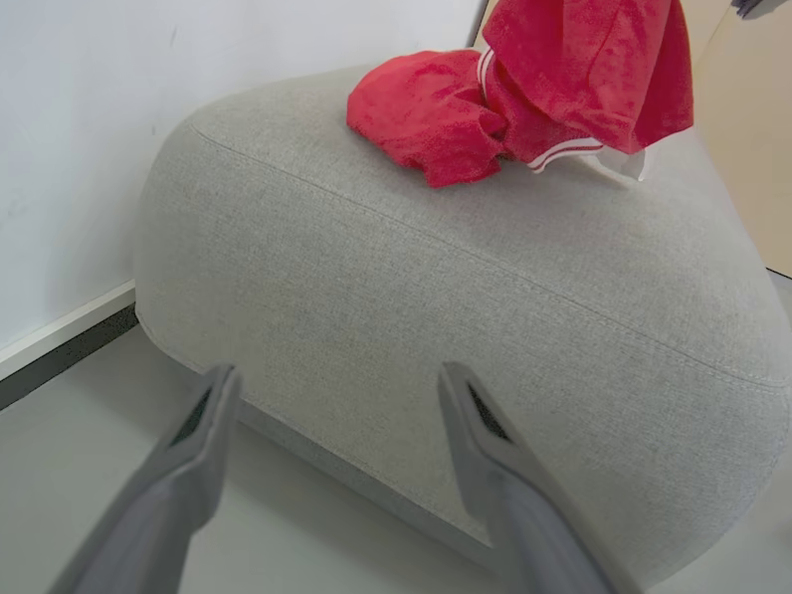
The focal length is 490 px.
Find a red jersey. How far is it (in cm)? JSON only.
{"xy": [585, 51], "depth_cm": 29.4}
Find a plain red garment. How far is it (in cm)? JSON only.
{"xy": [421, 120], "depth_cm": 33.8}
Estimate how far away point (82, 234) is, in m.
0.517
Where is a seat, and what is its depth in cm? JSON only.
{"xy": [486, 319], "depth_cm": 33.2}
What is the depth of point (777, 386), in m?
0.308
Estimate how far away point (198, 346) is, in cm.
46.2
